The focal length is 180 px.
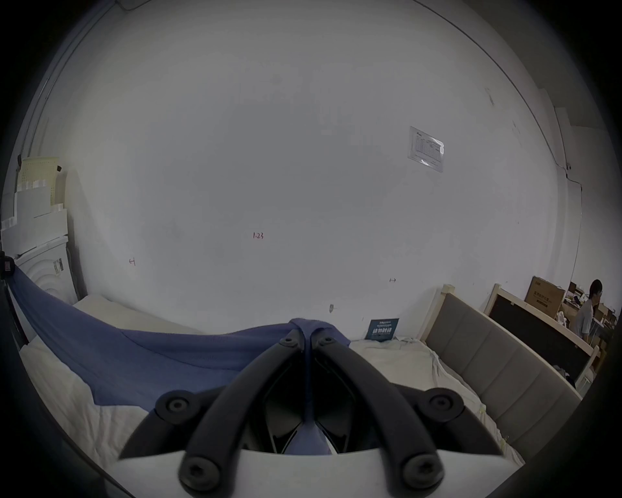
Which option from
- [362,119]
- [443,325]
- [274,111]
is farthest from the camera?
[443,325]

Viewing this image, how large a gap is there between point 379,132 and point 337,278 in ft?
2.079

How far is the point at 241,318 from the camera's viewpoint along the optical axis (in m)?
0.742

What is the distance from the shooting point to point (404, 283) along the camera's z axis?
0.817 m

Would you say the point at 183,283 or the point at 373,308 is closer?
the point at 183,283

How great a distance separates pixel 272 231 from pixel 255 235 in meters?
0.064

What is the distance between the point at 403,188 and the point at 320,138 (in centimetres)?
39.8

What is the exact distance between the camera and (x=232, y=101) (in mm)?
519

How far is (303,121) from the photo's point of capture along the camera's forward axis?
580 millimetres

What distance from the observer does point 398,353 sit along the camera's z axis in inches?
28.46

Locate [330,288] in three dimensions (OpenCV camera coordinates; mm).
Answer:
(79, 165, 764)

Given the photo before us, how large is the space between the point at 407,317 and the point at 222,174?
1108 mm

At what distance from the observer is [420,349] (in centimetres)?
74.0

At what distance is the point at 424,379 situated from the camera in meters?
0.543

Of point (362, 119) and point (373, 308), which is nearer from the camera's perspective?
point (362, 119)

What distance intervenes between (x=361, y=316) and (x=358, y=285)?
0.560 ft

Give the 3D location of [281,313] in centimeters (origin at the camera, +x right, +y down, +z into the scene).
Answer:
(-13.0, 27.5, 76.0)

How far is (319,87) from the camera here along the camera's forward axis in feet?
1.789

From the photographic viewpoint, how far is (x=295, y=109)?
56.2cm

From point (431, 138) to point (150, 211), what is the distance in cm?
130.6

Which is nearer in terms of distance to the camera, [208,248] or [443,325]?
[208,248]

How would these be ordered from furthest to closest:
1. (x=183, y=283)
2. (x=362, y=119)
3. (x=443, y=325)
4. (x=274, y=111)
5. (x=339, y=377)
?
(x=443, y=325)
(x=183, y=283)
(x=362, y=119)
(x=274, y=111)
(x=339, y=377)

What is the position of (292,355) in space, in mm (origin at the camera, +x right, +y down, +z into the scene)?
(-9, 49, 76)
